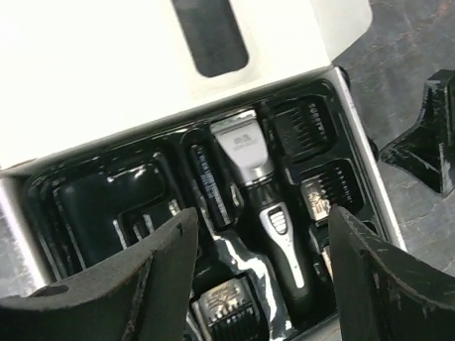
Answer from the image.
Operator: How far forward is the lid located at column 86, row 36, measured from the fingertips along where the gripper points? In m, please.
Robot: Around 0.156m
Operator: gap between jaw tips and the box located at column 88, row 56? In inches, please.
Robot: Around 7.5in
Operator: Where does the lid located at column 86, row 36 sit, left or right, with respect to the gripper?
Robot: Left
